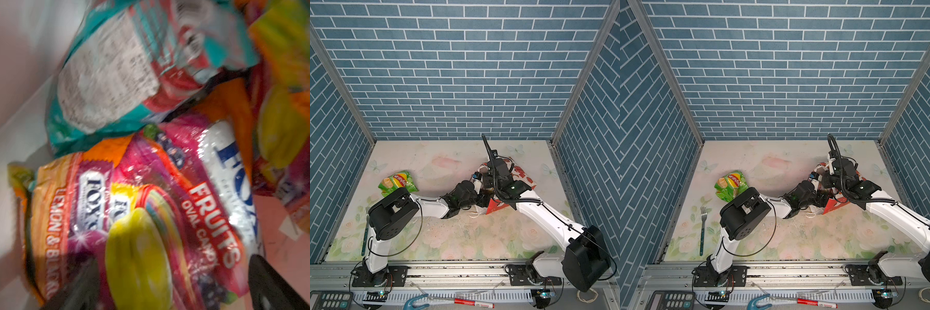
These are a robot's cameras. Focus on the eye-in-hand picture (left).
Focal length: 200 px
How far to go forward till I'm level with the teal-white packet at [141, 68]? I'd say 50 mm.
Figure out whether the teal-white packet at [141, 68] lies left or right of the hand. Left, judging by the image.
